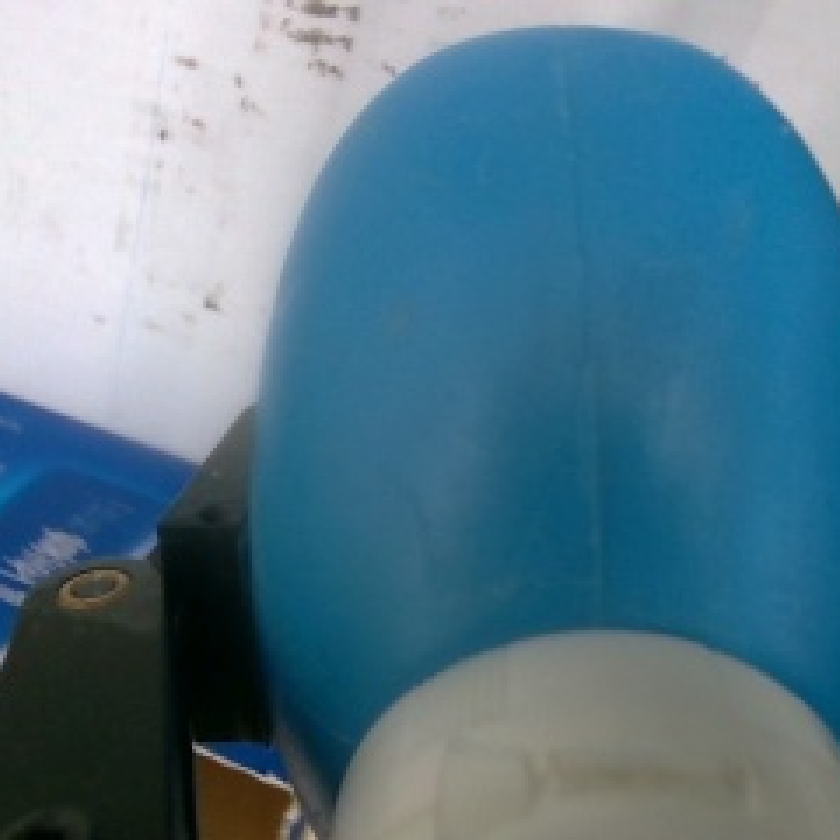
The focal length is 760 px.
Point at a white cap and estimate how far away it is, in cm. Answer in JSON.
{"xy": [603, 733], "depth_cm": 5.2}
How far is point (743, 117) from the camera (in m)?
0.07
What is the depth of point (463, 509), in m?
0.07
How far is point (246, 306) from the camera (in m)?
0.35
